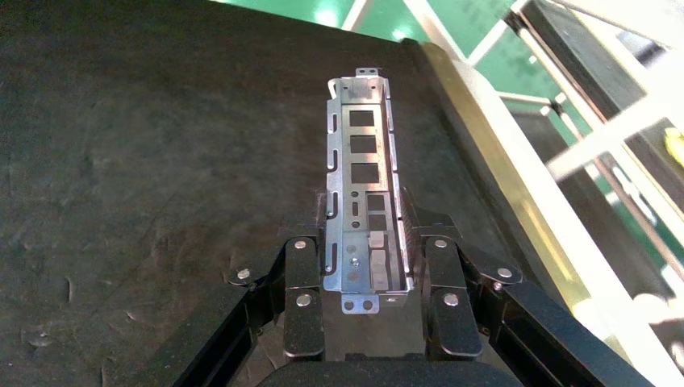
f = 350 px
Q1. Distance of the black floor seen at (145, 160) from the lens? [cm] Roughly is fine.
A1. 19

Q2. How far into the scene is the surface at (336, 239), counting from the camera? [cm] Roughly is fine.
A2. 15

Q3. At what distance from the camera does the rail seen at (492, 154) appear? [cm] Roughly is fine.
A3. 35

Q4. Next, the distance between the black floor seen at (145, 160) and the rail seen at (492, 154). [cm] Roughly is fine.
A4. 31

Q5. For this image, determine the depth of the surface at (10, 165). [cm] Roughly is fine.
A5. 16

